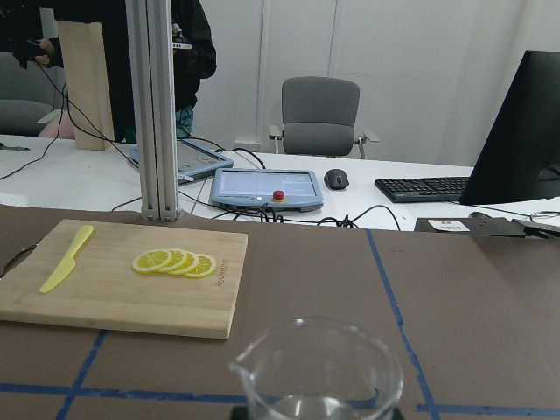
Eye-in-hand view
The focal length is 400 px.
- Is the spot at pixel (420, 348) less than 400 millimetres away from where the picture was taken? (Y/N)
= N
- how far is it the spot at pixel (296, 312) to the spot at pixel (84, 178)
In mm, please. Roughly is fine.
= 860
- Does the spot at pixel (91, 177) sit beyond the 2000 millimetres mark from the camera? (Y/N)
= N
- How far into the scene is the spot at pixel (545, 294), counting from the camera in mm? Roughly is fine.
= 656
